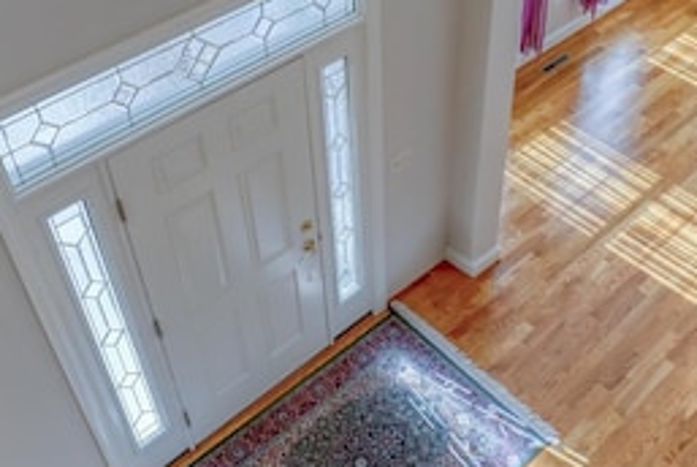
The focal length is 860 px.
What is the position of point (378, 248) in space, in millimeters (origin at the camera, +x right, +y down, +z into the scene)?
(175, 72, 4625)

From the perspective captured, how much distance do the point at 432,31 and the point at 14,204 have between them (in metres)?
1.98

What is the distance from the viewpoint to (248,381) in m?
4.47

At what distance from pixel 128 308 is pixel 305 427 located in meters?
1.26

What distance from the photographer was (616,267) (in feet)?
16.9

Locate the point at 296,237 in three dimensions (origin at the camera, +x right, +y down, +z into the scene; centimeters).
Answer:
(-23, 1, 417)

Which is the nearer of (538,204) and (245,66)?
(245,66)

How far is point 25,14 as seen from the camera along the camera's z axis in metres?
2.70

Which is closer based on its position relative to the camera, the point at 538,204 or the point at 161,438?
the point at 161,438

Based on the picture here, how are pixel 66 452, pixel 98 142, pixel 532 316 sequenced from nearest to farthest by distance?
pixel 98 142 < pixel 66 452 < pixel 532 316

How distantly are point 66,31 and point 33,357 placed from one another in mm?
1277

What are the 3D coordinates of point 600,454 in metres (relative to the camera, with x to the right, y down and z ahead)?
(1.27, 1.10, 4.28)

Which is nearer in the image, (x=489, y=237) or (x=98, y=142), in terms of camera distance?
(x=98, y=142)

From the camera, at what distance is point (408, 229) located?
477 cm

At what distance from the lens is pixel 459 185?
4.77m

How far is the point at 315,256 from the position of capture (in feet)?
14.3

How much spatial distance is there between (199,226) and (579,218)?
2734 mm

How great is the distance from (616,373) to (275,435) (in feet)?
6.01

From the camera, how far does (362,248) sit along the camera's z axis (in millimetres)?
4596

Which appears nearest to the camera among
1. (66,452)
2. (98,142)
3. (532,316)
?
(98,142)

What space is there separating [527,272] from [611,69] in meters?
2.32

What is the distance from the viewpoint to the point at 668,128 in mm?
6043

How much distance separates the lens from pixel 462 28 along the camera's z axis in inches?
162
